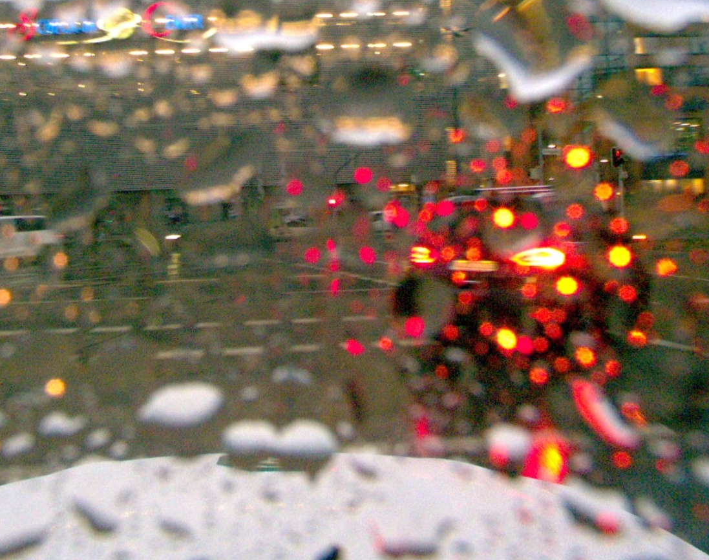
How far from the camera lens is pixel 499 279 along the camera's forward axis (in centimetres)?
677

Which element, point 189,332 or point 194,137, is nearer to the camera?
point 189,332

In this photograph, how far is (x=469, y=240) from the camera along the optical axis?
6934mm

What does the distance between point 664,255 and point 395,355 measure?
1421cm

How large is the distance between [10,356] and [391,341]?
426cm

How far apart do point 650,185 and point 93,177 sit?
179ft

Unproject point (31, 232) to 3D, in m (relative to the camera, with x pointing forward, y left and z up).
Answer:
(22.95, 12.74, 1.79)

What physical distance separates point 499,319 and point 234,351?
2.88 m

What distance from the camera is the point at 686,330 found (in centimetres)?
847

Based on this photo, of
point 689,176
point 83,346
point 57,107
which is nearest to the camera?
point 83,346

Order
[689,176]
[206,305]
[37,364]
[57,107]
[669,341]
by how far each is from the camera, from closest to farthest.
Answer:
[37,364], [669,341], [206,305], [57,107], [689,176]

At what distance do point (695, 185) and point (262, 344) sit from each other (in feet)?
233

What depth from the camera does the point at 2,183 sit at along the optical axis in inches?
2024

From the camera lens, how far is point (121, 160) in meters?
53.0

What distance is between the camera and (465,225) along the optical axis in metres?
6.97

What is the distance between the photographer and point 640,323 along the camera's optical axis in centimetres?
914

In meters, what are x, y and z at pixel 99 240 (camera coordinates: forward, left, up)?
(50.21, 21.72, 3.20)

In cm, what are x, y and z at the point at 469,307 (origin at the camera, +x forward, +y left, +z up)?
(690, -114, -26)

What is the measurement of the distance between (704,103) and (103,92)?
58.9 m

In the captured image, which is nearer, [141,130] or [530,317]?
[530,317]

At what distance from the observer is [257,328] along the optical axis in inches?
329

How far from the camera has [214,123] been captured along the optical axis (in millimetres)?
54030

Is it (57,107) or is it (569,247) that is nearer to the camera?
(569,247)
